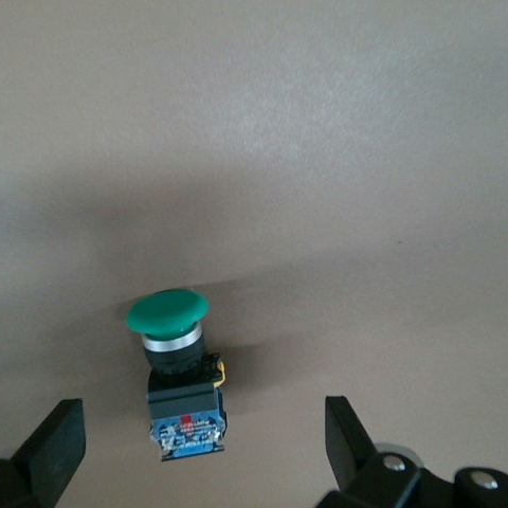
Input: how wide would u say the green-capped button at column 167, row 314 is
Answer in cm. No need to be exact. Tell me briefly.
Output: Best guess: 4 centimetres.
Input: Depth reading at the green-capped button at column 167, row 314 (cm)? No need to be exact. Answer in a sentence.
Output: The green-capped button at column 167, row 314 sits about 19 centimetres away.
